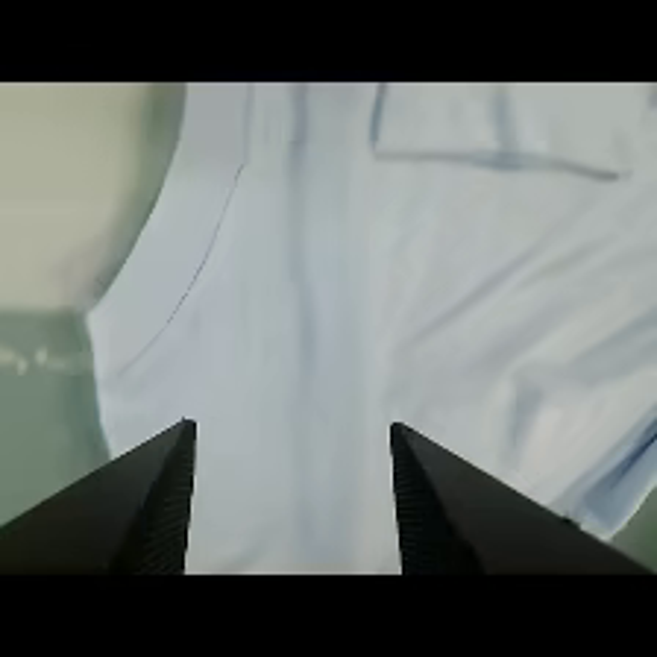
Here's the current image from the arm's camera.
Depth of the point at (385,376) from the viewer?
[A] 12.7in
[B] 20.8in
A
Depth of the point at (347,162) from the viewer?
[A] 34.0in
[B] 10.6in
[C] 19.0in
B
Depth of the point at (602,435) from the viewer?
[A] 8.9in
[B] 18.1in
B
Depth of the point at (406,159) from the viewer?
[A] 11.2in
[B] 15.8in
A
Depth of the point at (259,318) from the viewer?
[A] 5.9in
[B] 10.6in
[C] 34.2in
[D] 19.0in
B
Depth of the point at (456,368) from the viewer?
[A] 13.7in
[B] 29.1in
A
